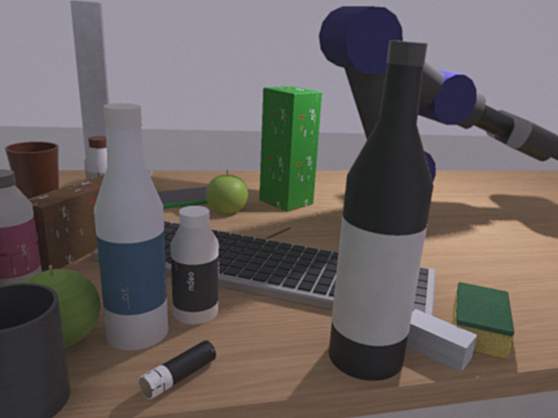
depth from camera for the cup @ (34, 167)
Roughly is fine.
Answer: 28 inches
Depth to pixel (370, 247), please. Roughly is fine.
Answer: 16 inches
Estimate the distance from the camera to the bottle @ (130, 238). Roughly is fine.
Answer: 17 inches
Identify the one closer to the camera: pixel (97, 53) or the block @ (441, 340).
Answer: the block @ (441, 340)
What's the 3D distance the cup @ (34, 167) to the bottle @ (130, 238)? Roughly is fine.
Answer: 14 inches
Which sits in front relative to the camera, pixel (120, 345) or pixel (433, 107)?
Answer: pixel (120, 345)
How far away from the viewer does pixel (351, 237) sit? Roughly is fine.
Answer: 16 inches
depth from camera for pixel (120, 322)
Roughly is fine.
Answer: 19 inches
